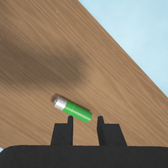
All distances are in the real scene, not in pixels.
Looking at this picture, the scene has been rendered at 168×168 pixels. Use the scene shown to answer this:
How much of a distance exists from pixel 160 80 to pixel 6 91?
27.0 cm

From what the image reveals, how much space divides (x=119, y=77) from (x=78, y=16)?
0.118 meters

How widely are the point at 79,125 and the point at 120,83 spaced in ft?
0.382

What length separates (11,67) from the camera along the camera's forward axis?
23.2cm

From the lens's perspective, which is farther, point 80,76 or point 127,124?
point 127,124

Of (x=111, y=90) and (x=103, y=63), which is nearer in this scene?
(x=103, y=63)

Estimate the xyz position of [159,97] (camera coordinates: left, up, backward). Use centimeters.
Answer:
(-13.8, -2.5, -27.7)

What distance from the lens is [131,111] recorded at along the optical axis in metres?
0.286

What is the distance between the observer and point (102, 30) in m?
0.219

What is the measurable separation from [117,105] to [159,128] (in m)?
0.111

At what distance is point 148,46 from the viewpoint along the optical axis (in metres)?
0.237

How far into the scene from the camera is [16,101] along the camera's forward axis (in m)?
0.259

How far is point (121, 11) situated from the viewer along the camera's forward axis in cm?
21.2

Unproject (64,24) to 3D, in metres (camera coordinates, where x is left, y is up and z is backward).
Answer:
(0.028, 0.086, -0.212)

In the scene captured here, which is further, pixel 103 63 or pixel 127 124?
pixel 127 124

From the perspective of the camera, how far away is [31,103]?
0.263 m

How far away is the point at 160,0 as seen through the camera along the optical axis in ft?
0.690
